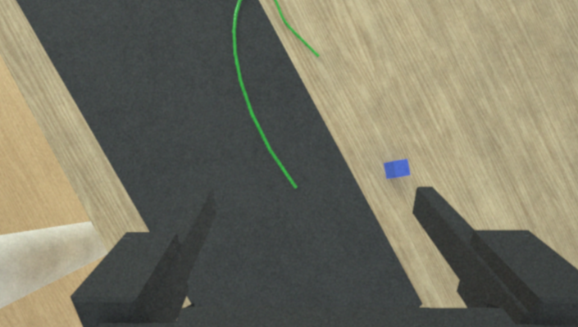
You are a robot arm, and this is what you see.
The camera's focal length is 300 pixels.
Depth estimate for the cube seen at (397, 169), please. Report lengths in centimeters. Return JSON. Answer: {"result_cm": 42.8}
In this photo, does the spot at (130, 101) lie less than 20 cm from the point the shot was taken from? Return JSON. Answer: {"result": false}
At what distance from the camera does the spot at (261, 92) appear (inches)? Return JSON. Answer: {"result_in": 16.3}
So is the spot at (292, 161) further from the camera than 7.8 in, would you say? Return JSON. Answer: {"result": true}
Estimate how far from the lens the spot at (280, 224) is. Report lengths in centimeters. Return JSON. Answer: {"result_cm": 39.7}
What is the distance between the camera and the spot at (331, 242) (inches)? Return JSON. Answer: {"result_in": 16.2}
